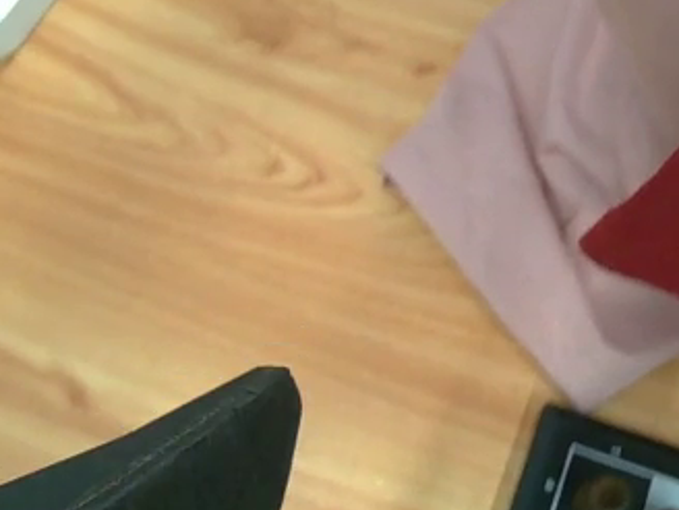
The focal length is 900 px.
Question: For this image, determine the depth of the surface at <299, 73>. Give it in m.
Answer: 0.395 m

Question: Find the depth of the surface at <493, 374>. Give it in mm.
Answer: 346 mm

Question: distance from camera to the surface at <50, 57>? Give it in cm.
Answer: 40.6 cm

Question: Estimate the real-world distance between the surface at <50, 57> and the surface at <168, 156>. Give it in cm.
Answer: 6.7 cm

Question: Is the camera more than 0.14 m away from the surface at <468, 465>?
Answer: yes

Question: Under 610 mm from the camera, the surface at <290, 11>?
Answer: yes

